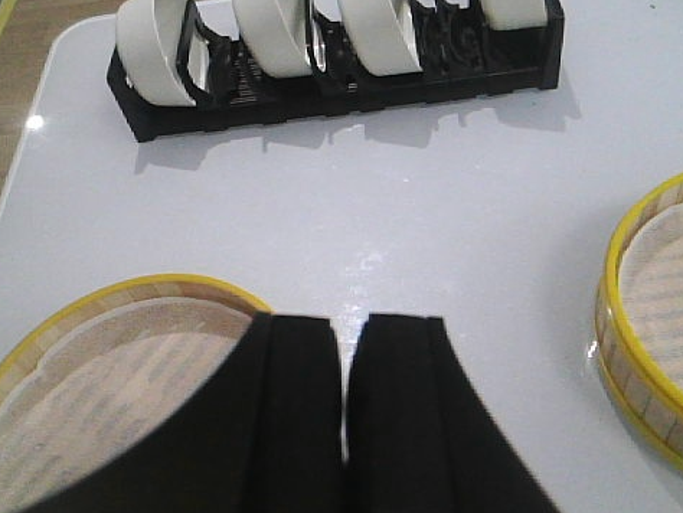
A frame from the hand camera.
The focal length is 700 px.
Q: Which is nearer in depth, the spot at pixel 257,460 or the spot at pixel 447,255?
A) the spot at pixel 257,460
B) the spot at pixel 447,255
A: A
Q: Any idea how far the spot at pixel 447,255 is from the spot at pixel 147,110?
A) 177mm
B) 98mm
C) 319mm
A: C
Q: Which is nearest the camera out of the spot at pixel 445,500 and the spot at pixel 103,235?
A) the spot at pixel 445,500
B) the spot at pixel 103,235
A: A
Q: is the spot at pixel 290,39 further away than 300mm from cam
A) Yes
B) No
A: A
Q: I want to know how far the spot at pixel 147,110 is from the camera.
A) 1152mm
B) 664mm
C) 383mm
D) 1997mm
A: B
Q: Need depth of the spot at pixel 474,71 from the camera.
A) 642mm
B) 1321mm
A: A
Q: Based on this photo, what's the distance between the spot at pixel 474,71 and the spot at pixel 445,500?
A) 610mm
B) 1165mm
A: A
